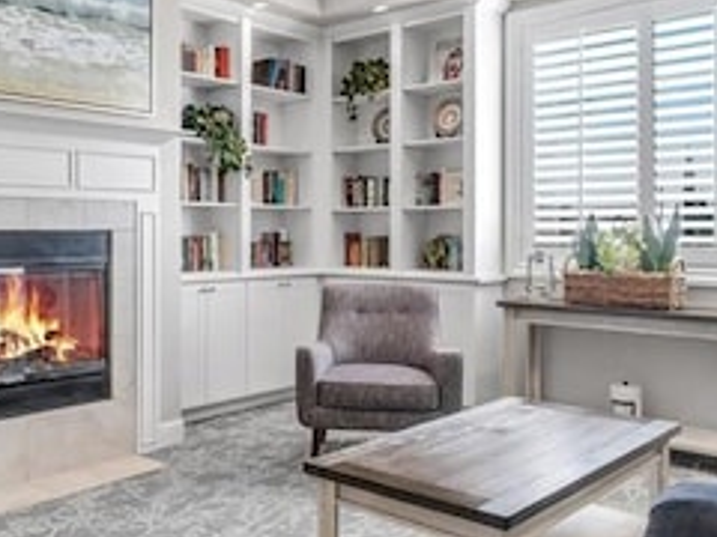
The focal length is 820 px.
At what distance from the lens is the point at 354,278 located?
18.3ft

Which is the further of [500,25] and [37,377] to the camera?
[500,25]

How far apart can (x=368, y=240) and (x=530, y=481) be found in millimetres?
3459

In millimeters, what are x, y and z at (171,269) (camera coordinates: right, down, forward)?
(-1070, 3, 4505)

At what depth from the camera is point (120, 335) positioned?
13.6ft

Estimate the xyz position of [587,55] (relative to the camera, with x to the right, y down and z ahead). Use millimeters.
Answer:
(1313, -1270, 4951)

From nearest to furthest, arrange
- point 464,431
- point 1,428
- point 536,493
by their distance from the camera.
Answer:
1. point 536,493
2. point 464,431
3. point 1,428

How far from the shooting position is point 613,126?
487 centimetres

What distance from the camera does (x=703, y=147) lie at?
15.1 ft

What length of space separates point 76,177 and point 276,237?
198 cm

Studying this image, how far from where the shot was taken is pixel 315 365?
4123mm

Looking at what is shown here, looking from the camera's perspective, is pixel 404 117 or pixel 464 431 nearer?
pixel 464 431

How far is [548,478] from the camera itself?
2448mm

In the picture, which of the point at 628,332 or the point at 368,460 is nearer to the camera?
the point at 368,460

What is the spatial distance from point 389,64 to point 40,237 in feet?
8.98

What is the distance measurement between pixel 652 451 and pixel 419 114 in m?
3.19

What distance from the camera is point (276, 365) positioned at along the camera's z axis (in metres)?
5.43

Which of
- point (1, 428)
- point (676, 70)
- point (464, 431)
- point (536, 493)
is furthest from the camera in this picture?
point (676, 70)

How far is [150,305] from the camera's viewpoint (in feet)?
14.1

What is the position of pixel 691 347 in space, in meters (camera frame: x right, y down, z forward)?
(1.75, 0.41, 4.63)

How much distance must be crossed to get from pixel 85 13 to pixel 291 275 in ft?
7.46

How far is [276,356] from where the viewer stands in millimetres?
5423

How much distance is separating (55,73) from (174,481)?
2.02 meters
